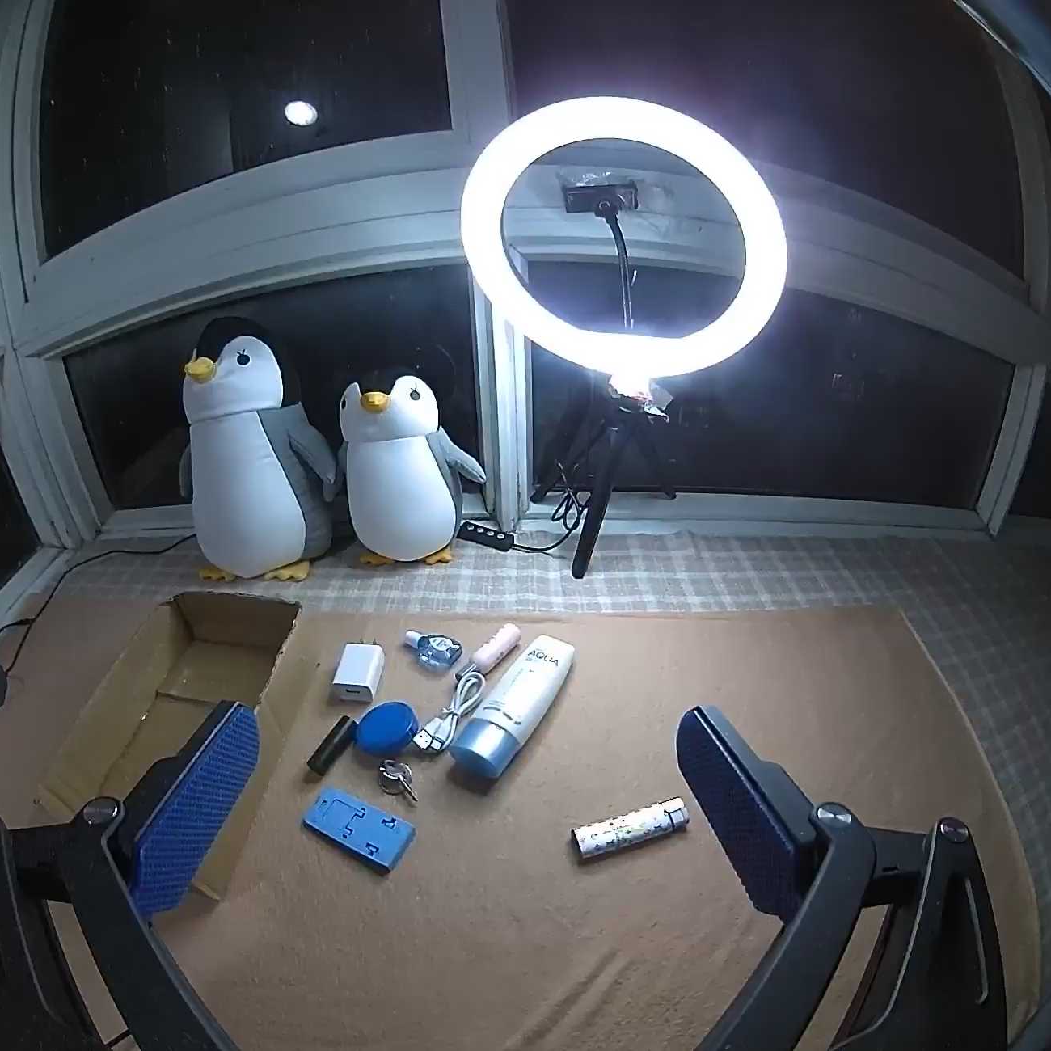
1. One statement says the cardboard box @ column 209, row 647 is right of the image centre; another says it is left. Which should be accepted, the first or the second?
The second.
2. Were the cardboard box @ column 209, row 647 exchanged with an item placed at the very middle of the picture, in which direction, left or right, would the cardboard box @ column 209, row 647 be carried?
Right.
